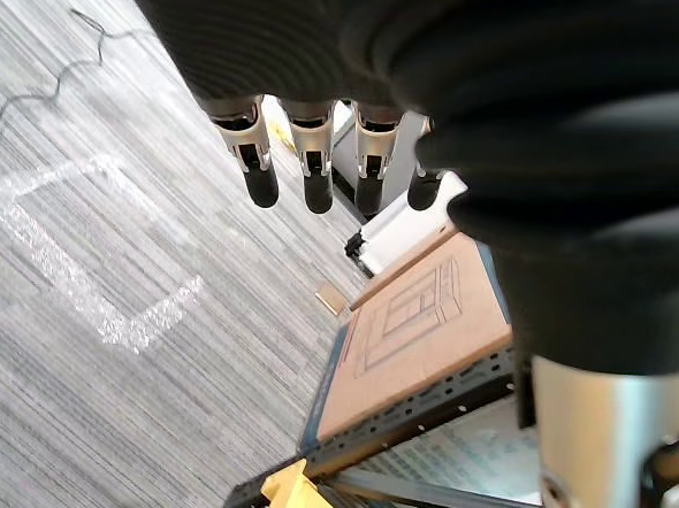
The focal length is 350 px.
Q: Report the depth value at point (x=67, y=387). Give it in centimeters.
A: approximately 54.8 cm
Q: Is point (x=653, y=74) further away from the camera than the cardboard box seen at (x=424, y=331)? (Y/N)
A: N
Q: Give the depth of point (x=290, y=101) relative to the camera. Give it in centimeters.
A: approximately 8.3 cm
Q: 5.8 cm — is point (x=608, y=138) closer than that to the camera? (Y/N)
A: Y
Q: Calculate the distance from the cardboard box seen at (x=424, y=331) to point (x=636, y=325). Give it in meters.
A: approximately 0.683 m
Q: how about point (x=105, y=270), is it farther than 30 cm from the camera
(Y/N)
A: Y
